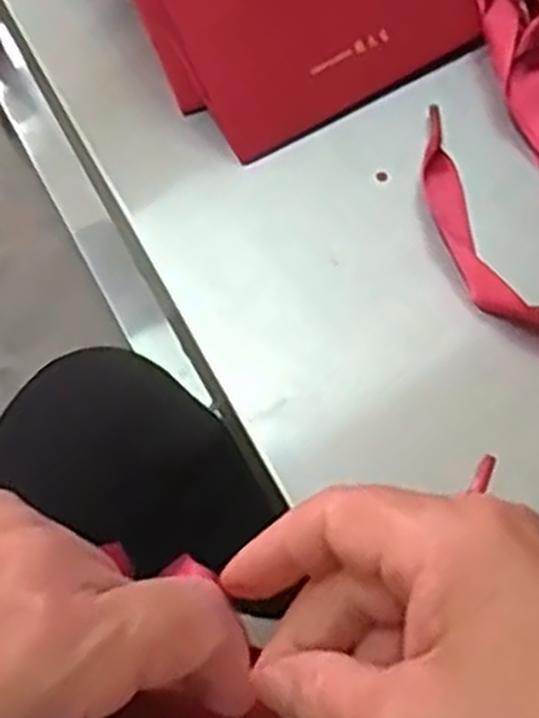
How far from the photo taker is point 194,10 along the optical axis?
390mm

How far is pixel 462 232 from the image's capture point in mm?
383

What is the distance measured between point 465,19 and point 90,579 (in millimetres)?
316

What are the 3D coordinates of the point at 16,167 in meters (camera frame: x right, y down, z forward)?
(-0.376, -0.285, 1.345)

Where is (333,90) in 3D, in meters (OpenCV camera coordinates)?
(0.029, -0.122, 0.405)

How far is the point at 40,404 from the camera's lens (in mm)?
556

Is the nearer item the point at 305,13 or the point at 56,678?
the point at 56,678

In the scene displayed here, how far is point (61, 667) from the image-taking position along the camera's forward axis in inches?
8.03

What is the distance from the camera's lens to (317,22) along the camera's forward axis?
39.5 cm

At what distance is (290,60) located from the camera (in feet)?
1.307

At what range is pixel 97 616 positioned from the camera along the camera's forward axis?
0.213 meters

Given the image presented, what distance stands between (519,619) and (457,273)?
0.200 metres

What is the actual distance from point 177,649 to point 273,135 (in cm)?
24.9

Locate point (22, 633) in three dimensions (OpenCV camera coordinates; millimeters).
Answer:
(-52, 57, 205)

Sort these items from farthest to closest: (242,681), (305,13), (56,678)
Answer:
(305,13) → (242,681) → (56,678)

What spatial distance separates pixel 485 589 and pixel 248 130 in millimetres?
250

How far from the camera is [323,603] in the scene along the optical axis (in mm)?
265

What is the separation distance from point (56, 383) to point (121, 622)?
357 millimetres

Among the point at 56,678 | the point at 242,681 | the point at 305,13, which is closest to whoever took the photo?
the point at 56,678

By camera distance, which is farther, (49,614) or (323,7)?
(323,7)

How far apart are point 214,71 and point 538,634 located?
0.281m

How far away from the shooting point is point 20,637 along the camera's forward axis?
20.5 centimetres

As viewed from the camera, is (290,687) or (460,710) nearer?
(460,710)
